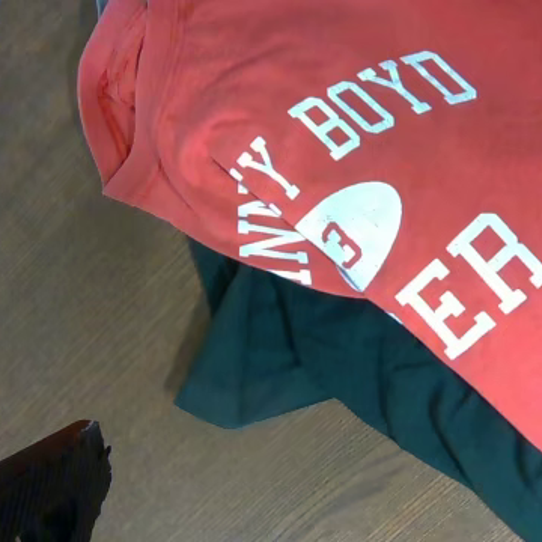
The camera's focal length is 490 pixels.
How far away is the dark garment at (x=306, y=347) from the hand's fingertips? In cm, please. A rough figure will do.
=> Around 21 centimetres
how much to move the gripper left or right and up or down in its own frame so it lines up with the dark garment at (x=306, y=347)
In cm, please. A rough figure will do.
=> Left: 2 centimetres and down: 10 centimetres
